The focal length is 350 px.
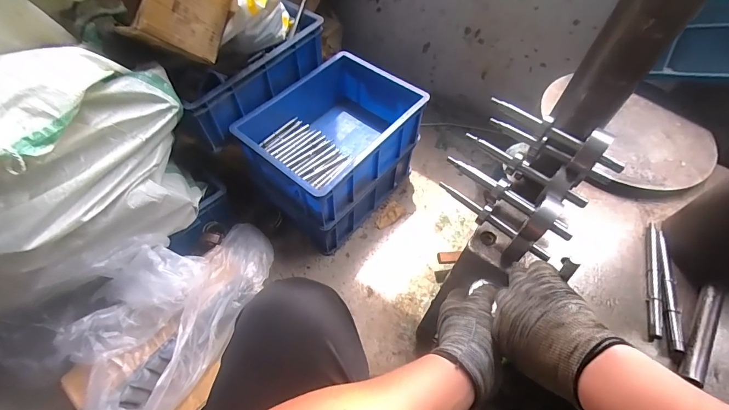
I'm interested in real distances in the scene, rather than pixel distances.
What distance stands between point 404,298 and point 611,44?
0.66 m

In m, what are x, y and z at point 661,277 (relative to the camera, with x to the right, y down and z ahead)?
(0.372, 0.091, 0.444)

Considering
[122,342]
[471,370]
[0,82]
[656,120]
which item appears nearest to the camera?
[471,370]

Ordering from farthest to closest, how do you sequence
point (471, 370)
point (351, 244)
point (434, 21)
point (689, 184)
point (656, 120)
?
point (434, 21) → point (351, 244) → point (656, 120) → point (689, 184) → point (471, 370)

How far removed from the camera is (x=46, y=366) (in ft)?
2.30

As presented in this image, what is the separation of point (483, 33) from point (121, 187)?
3.331 ft

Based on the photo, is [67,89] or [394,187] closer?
[67,89]

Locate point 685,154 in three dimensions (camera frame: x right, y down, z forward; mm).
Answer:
(496, -77, 548)

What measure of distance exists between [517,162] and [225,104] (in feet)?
1.99

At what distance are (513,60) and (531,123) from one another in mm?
747

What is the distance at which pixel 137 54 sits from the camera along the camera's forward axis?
622mm

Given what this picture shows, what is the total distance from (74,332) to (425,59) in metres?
1.18

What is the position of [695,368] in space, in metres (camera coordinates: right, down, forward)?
(0.356, 0.176, 0.381)

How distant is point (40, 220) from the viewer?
0.54 metres

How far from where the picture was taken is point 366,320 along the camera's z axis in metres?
0.85

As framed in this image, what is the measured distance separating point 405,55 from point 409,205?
0.56m

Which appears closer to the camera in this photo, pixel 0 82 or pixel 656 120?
pixel 0 82

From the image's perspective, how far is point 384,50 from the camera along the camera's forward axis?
1238 mm

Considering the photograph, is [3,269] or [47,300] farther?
[47,300]

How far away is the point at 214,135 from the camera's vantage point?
78.8 cm

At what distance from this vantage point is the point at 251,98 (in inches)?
32.10

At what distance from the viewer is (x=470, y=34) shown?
107.7 cm

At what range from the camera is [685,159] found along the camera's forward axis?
21.36 inches
